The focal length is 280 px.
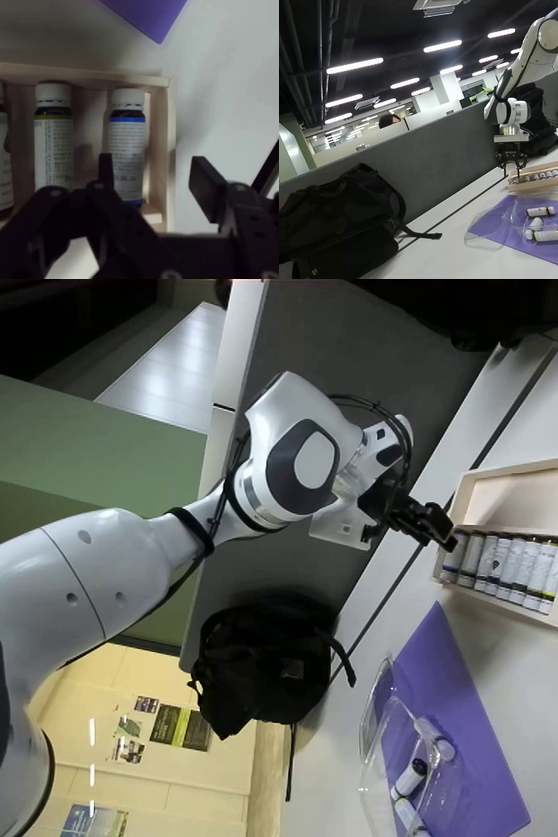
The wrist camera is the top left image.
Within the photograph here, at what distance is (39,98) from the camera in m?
0.158

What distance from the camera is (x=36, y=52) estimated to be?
178mm

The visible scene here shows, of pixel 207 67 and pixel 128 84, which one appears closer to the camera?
pixel 128 84

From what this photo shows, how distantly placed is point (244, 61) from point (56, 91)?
0.526 feet

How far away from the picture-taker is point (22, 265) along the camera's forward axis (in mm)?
77

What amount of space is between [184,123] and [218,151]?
0.038 m

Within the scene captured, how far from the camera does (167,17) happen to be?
214 millimetres

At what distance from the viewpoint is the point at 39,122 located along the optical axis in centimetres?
15.7

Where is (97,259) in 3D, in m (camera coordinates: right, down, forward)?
(-0.017, 0.048, 0.112)

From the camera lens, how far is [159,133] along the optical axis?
0.644ft

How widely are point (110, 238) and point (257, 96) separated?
0.652ft

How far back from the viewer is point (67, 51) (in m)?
0.186

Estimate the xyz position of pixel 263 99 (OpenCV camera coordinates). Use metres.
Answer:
(0.101, -0.033, 0.251)

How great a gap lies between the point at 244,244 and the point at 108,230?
41mm

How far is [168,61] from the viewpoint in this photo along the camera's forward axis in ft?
0.708

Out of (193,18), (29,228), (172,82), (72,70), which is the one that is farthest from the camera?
(193,18)

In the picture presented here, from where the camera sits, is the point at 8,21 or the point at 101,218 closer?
the point at 101,218

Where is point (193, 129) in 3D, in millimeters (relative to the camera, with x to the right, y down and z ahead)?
(40, -7, 226)

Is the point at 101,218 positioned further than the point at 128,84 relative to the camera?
No

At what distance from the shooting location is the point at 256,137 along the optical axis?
249mm

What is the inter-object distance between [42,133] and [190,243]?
0.100 m

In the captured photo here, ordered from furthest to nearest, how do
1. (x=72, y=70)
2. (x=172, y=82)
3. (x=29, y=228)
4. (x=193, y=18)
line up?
(x=193, y=18) → (x=172, y=82) → (x=72, y=70) → (x=29, y=228)

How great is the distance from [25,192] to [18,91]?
0.211 feet
